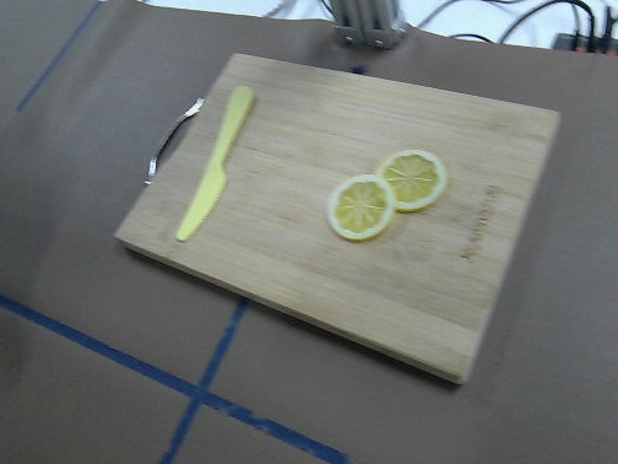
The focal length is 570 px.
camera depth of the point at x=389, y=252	0.441m.
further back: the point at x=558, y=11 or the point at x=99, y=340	The point at x=558, y=11.
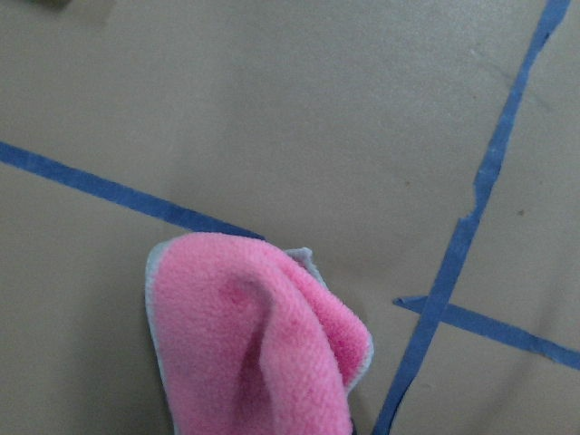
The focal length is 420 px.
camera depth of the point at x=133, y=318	0.207m.
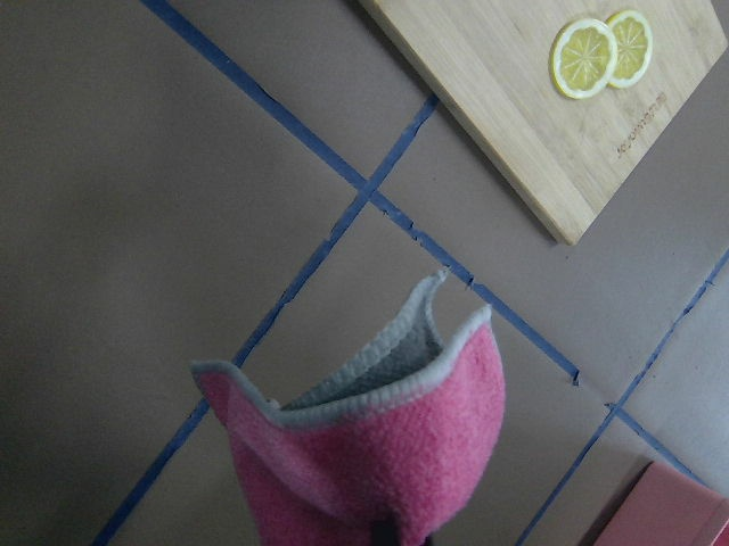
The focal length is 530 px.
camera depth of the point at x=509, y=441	0.521m.
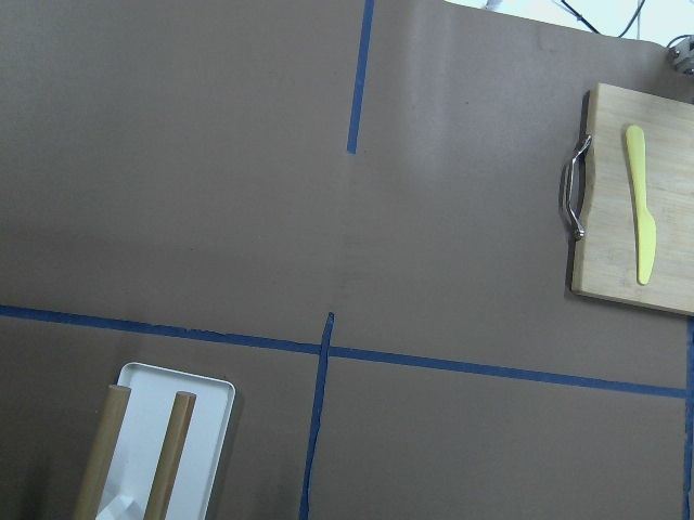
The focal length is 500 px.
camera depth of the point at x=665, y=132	0.565m.
